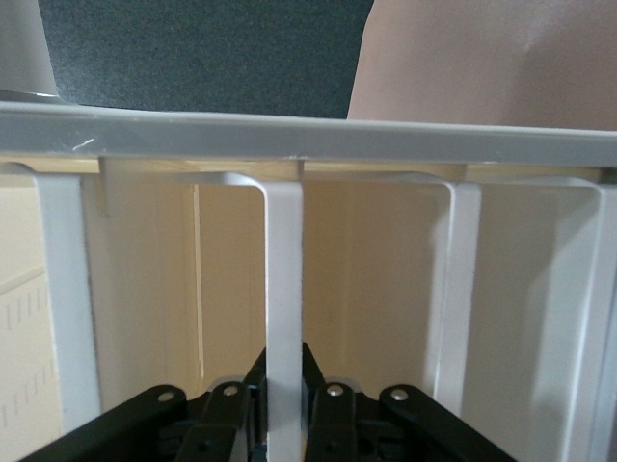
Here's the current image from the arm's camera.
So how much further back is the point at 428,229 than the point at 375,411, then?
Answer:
41 mm
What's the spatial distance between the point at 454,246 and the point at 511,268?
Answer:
86 mm
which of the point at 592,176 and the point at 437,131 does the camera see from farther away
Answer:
the point at 592,176
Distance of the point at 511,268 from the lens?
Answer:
202 mm
